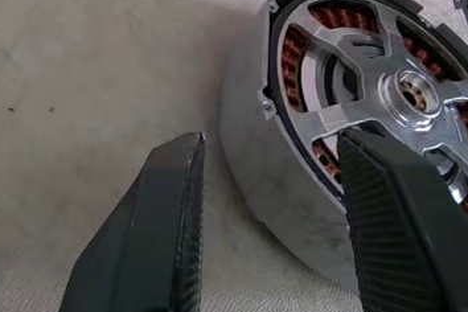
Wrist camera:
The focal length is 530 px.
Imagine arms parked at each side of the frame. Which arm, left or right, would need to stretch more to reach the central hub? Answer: Left
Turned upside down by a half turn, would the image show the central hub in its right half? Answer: No
